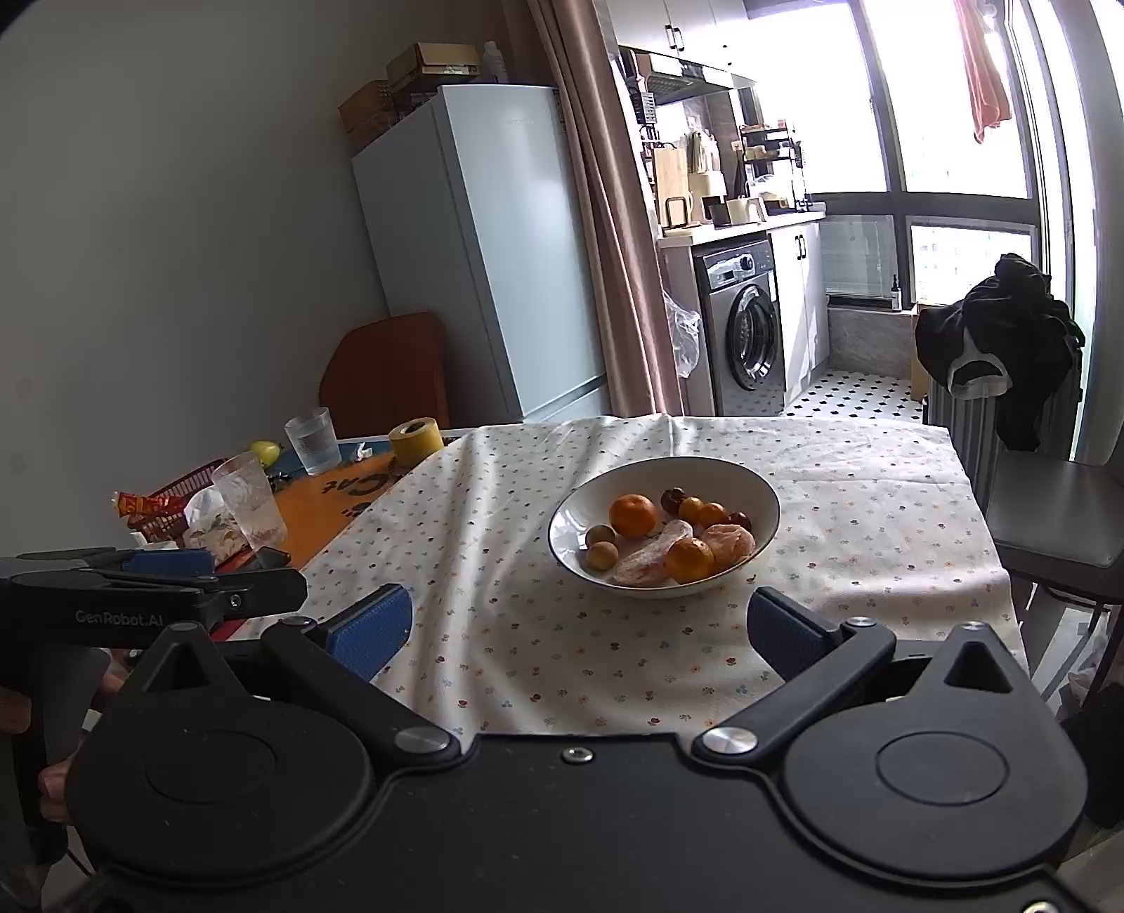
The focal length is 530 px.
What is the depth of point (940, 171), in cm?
188.2
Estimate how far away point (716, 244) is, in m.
1.862
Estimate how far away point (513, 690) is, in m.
0.363
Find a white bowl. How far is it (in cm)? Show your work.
Location: (735, 486)
Edge pixels: (548, 539), (779, 516)
Size in pixels = sqrt((779 - 548)**2 + (539 - 516)**2) = 232 px
Real size ~ 20.6 cm
Distance from the camera = focal length * real size / size in pixels = 530 * 20.6 / 232 = 47.1 cm
